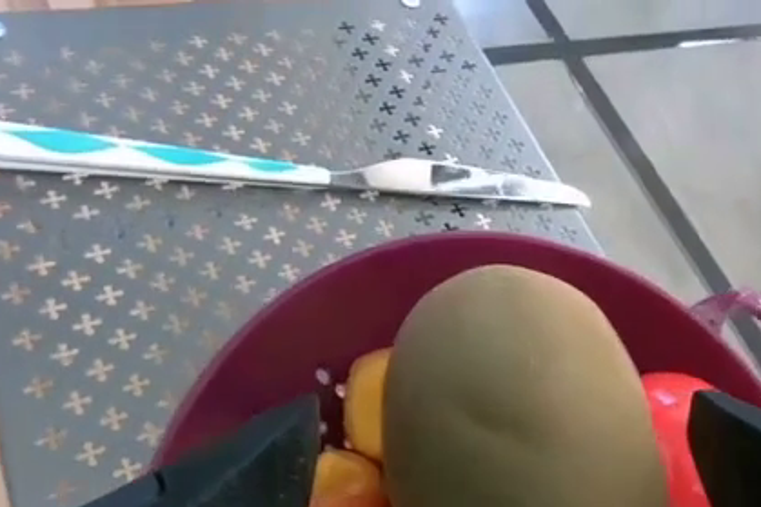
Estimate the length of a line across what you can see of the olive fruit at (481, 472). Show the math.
Actual size: about 4.8 cm
Opposite edges: (389, 497), (652, 427)
Size in the image = sqrt((652 - 389)^2 + (497 - 427)^2) = 272 px
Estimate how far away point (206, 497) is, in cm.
6.7
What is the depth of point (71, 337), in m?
0.178
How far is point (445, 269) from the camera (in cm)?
15.0
